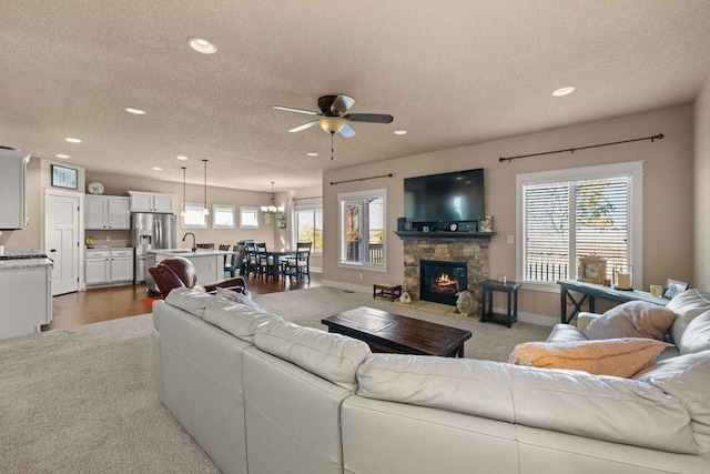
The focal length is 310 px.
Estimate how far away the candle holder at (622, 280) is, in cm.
357.0
